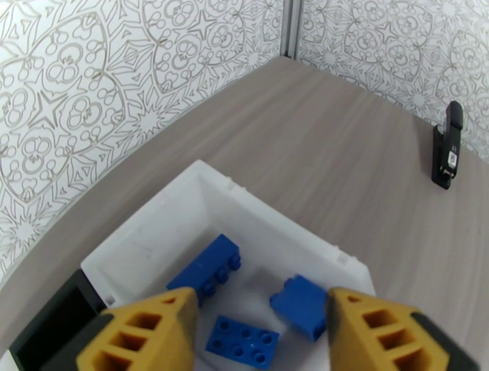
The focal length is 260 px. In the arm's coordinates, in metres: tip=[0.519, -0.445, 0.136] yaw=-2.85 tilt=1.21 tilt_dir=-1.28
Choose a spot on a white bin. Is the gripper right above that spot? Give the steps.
White bin: at (202, 183)
Going straight down, the gripper lands at: (256, 329)
Offset right in the picture ~ -0.042 m
Offset up in the picture ~ 0.097 m
Picture right, in the arm's axes = (cos(yaw), sin(yaw)) = (cos(-2.85), sin(-2.85)) = (-0.958, -0.287)
Picture up, in the arm's axes = (-sin(yaw), cos(yaw)) = (0.287, -0.958)
Move = offset right * picture right + offset up * picture up = -0.042 * (-0.958, -0.287) + 0.097 * (0.287, -0.958) = (0.068, -0.081) m
New position = tip + move = (0.519, -0.445) + (0.068, -0.081) = (0.587, -0.526) m
Length of the move = sqrt(0.068**2 + (-0.081)**2) = 0.106 m
Lined up (within 0.02 m)? 0.106 >= 0.02, so no
